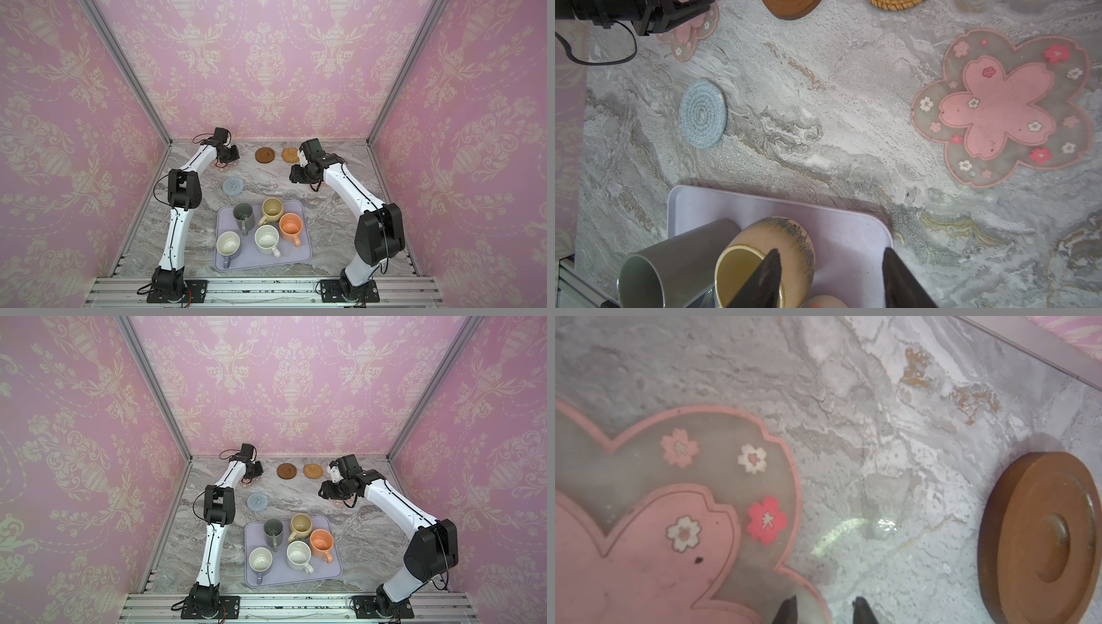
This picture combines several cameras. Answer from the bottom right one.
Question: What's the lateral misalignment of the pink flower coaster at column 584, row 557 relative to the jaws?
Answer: left: 7.1 centimeters

